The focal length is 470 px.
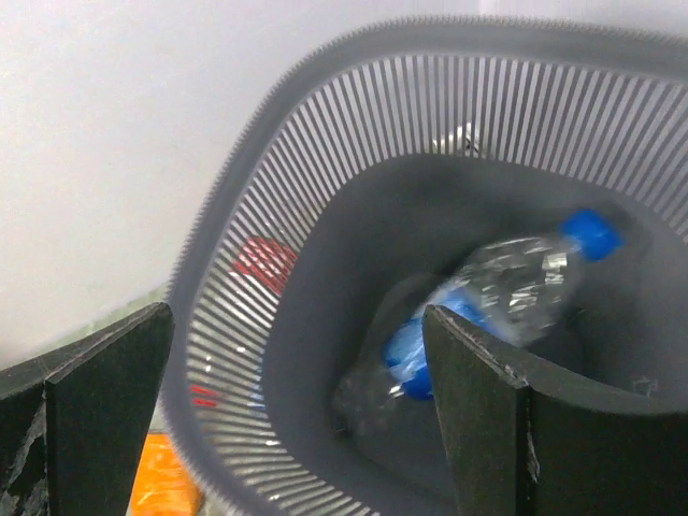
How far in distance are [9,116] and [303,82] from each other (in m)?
0.240

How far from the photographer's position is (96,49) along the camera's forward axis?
1.043 ft

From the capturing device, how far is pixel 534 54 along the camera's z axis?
0.794 ft

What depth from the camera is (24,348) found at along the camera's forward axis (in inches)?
21.99

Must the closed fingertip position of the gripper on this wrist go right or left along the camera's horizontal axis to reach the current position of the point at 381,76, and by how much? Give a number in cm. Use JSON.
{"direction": "right", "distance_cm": 3.5}

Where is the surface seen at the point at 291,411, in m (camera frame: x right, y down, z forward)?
(-0.034, 0.099, 0.301)

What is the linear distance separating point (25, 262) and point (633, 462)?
529mm

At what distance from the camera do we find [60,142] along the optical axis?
1.188 ft

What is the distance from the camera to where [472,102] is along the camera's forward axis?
27.8 cm

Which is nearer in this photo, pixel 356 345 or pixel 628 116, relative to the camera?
pixel 628 116

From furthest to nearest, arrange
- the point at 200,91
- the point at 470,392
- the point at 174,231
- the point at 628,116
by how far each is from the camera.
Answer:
the point at 174,231
the point at 200,91
the point at 628,116
the point at 470,392

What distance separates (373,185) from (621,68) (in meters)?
0.158

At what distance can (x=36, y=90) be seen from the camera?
1.057 ft

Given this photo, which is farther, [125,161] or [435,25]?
[125,161]

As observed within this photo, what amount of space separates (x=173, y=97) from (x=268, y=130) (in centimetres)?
17.7

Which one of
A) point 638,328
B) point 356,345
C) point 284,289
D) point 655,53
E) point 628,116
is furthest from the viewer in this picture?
point 356,345

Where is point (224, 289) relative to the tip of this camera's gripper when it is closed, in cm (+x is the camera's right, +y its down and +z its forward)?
(-4.8, -0.1, 9.1)

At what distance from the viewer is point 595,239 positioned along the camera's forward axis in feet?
1.055

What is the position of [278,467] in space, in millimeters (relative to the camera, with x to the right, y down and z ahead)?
(-29, 93, 207)

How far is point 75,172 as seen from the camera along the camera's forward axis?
390 mm

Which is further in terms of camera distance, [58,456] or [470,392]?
[470,392]

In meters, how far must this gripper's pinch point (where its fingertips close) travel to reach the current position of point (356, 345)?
0.299

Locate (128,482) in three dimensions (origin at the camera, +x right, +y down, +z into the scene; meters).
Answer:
(-0.054, 0.056, 0.114)

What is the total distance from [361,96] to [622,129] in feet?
0.459

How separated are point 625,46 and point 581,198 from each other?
0.359 ft

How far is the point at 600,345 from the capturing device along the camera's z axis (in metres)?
0.369

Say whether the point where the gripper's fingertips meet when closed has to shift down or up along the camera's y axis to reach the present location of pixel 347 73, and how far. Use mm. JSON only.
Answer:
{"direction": "up", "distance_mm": 120}
